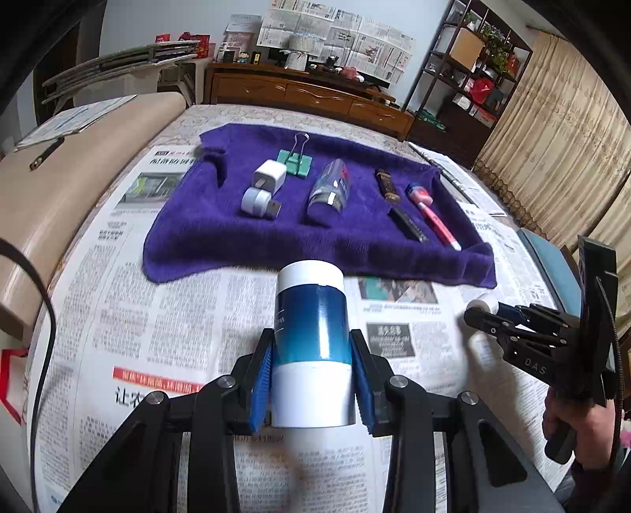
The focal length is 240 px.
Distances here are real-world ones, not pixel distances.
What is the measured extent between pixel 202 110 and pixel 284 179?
34.0 cm

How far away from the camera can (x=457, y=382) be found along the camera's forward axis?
16.8 cm

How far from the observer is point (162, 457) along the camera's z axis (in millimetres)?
45

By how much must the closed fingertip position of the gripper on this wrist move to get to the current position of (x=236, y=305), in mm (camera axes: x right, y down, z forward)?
(-52, -13, 34)

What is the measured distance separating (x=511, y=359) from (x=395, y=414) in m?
0.138

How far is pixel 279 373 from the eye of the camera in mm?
91

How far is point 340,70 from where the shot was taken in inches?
55.95

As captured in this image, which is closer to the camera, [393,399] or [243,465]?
[393,399]

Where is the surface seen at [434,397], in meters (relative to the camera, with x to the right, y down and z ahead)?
(0.045, 0.045, 0.072)

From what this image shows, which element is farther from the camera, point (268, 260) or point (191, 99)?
point (191, 99)

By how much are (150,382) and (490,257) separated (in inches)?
13.62

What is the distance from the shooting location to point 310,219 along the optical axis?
230 mm

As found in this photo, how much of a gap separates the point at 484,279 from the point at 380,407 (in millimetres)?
272

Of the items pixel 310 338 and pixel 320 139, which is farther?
pixel 320 139

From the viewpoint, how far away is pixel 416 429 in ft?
0.179

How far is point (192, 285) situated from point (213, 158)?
0.408 ft

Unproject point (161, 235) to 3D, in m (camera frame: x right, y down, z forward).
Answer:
(-0.110, -0.029, 0.151)

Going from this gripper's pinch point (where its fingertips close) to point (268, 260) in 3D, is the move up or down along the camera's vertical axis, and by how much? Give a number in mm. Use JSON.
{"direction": "up", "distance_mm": 45}

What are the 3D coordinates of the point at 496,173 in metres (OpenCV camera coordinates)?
(2.036, -1.116, 1.925)

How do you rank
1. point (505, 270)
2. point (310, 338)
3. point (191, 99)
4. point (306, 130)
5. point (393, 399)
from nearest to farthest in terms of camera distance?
point (393, 399), point (310, 338), point (505, 270), point (306, 130), point (191, 99)

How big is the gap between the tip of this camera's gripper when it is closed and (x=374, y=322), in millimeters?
73

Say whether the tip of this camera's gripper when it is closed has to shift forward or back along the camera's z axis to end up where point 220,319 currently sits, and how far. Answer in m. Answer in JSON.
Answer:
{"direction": "forward", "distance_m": 0.024}

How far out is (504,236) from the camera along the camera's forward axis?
15.25 inches

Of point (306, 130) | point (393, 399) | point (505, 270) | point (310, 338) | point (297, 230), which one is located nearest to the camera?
point (393, 399)

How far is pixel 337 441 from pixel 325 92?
2.141 m

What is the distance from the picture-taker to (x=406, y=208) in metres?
0.294

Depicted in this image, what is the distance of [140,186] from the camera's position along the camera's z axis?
0.211 m
